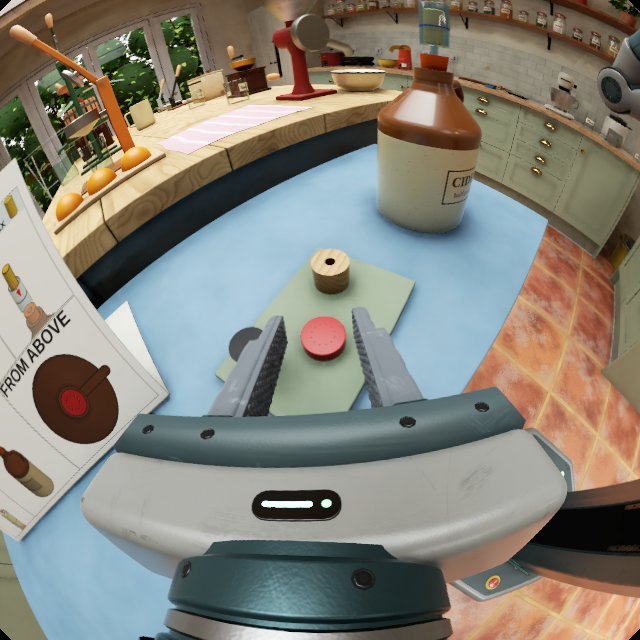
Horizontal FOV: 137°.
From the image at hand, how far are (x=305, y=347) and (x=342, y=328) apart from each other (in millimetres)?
38

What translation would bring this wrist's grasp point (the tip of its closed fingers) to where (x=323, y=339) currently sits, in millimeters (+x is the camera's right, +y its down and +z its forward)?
(4, 13, 34)

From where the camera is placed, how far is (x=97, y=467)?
0.196m

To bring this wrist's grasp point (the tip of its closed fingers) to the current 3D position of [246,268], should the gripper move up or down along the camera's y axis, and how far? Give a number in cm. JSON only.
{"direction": "up", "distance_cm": 7.2}

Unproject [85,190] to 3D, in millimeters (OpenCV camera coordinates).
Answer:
(-528, -292, 388)

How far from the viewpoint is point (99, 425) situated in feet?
0.648

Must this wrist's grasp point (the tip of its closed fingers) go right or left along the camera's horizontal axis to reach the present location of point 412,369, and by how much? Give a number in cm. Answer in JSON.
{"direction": "right", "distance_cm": 8.7}

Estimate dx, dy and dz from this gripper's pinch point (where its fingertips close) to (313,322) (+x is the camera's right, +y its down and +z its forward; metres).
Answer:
(-0.005, -0.002, 0.045)

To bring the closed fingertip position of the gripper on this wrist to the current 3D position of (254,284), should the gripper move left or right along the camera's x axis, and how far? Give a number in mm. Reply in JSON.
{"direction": "left", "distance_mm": 79}

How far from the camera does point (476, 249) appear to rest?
12.61 inches

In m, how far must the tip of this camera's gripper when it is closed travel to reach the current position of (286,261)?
0.155

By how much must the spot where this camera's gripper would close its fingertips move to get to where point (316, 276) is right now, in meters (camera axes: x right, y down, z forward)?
(-0.003, -0.049, 0.064)

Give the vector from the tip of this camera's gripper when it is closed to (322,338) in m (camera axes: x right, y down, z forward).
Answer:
(0.003, 0.012, 0.034)

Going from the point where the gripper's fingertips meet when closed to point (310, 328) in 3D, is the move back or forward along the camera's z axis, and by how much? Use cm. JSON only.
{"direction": "forward", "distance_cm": 4.2}

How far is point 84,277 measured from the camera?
329 millimetres

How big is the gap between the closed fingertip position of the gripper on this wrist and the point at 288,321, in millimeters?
72

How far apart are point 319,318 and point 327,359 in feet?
0.133

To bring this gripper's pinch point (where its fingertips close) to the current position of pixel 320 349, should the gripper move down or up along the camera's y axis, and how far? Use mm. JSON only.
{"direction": "down", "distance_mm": 22}

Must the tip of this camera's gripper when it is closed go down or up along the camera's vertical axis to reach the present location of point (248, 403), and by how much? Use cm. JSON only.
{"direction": "down", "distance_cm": 3.0}

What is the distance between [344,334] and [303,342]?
3.8 cm
